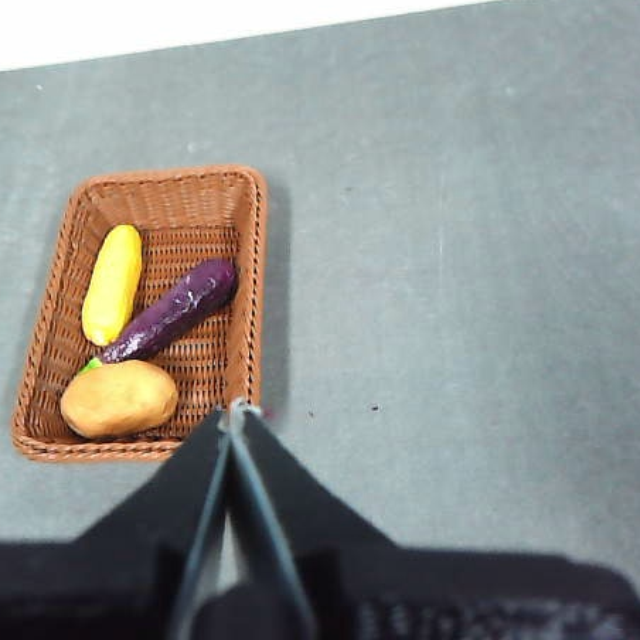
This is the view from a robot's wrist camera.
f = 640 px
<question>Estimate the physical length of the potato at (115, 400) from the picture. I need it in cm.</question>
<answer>About 8.7 cm</answer>
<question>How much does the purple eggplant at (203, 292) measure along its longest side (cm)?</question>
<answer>About 14.1 cm</answer>
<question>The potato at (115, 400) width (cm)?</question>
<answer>About 5.5 cm</answer>
